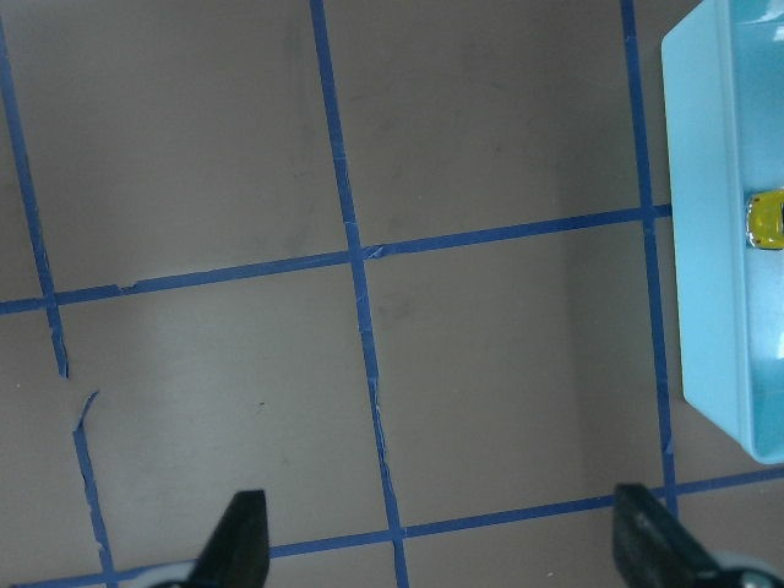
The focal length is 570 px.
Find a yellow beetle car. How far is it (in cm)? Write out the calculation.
Pixel: (767, 221)
Opposite edges: (765, 191), (765, 249)
Size in the image = 249 - 191 = 58 px
True size ≈ 4.4 cm
Distance = focal length · true size / size in the image = 570 · 4.4 / 58 = 43.2 cm
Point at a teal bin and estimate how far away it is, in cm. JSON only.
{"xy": [701, 245], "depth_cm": 41.5}
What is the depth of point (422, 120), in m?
0.444
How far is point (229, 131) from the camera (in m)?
0.440
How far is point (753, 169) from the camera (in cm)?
45.6
